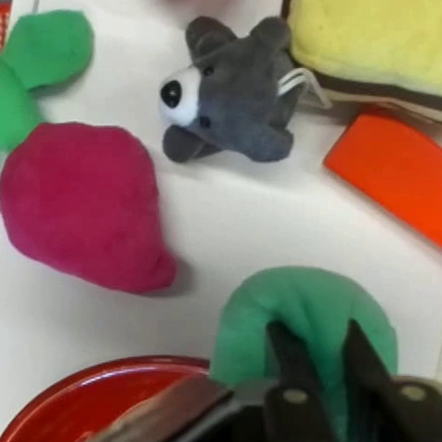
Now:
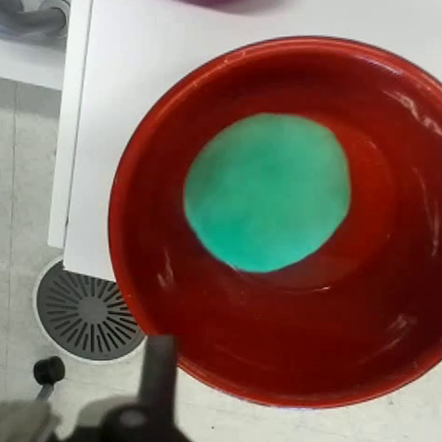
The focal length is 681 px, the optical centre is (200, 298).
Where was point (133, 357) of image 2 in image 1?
out of view
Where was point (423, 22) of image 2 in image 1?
hidden
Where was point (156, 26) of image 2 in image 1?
[50, 296]
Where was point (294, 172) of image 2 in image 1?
out of view
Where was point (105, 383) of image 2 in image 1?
out of view
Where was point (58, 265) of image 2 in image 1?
out of view
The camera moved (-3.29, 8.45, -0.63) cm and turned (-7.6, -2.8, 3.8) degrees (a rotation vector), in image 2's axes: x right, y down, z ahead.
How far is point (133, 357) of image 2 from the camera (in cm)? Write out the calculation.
In image 1: out of view, so can't triangulate
Depth by eye ≈ 134.5 cm
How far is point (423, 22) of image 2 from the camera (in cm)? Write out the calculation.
In image 1: hidden, so can't triangulate
Depth by eye ≈ 28.6 cm
